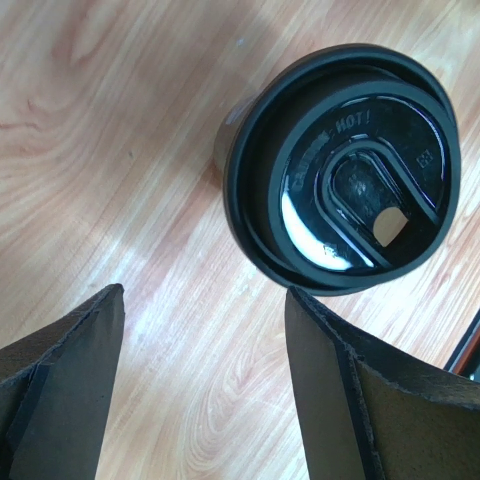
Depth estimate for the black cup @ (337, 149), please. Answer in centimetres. ~13.8 cm.
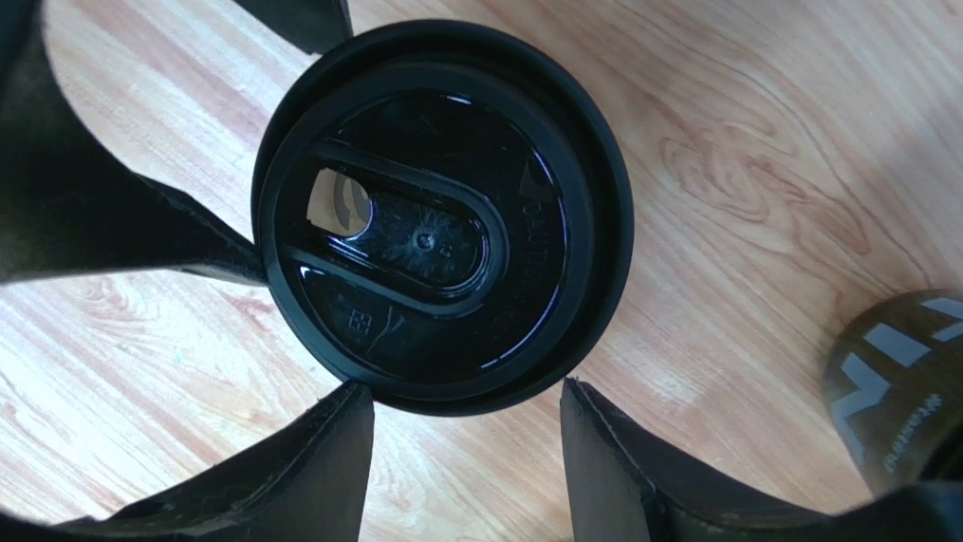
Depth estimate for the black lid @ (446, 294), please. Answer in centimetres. ~13.2 cm.
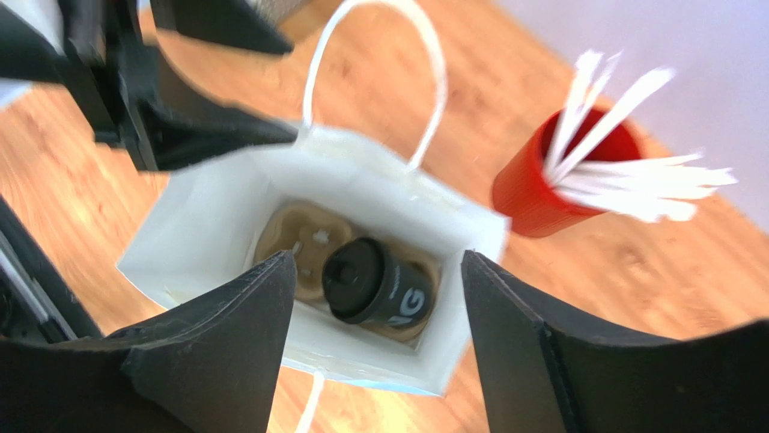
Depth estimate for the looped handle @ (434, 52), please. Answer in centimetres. ~56.0 cm.
